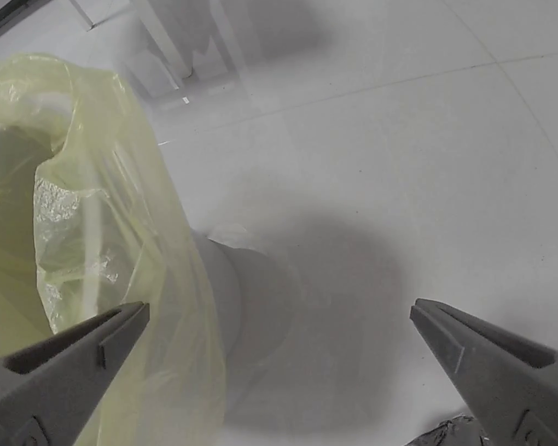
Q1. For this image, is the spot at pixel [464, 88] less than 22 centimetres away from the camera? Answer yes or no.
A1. no

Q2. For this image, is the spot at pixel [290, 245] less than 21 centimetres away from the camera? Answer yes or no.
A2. no

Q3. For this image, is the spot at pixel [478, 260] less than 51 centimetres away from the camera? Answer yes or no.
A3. yes

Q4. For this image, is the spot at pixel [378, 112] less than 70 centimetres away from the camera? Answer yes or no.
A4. yes

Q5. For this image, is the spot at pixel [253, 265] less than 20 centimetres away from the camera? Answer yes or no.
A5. no

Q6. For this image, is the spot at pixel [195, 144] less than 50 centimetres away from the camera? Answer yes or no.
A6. yes

